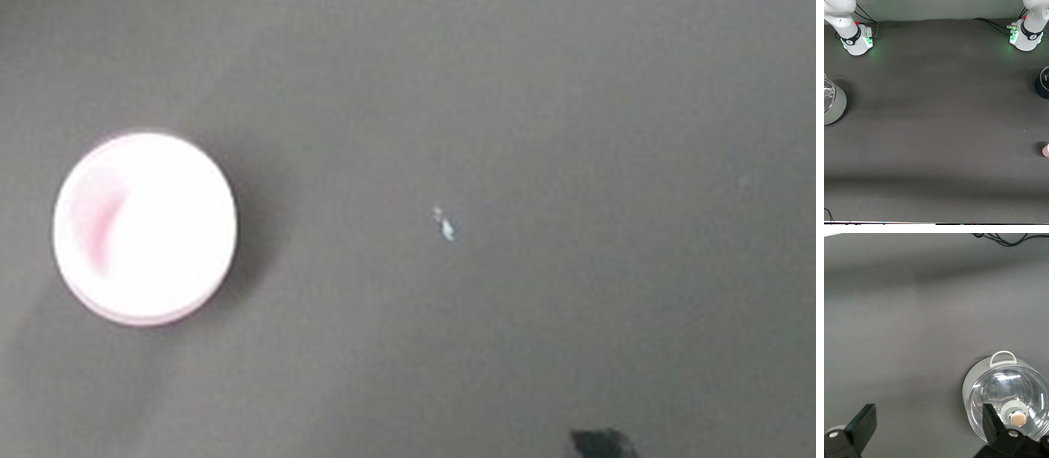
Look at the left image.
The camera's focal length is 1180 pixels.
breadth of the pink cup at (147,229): 7.7 cm
